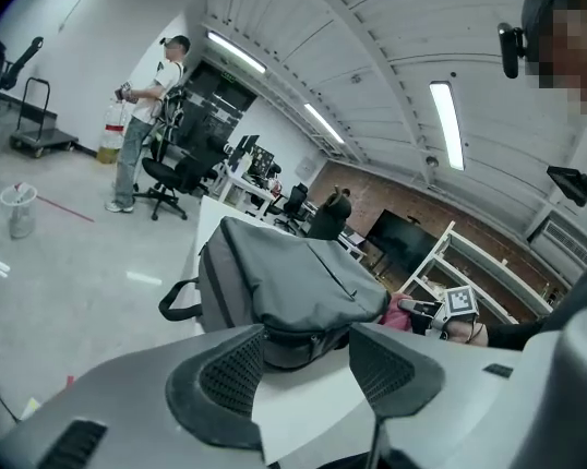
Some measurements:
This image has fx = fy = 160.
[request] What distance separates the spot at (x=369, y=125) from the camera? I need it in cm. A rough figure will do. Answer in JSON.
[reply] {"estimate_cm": 286}
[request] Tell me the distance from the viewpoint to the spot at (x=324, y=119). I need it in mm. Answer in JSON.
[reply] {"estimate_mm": 3083}
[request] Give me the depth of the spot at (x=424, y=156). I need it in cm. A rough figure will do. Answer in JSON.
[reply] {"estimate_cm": 223}
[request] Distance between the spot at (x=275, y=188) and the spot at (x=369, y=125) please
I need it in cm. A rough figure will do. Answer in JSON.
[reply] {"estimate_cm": 231}
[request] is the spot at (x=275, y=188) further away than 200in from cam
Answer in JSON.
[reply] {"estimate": false}
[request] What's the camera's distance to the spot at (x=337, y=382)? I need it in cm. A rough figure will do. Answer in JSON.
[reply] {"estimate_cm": 24}
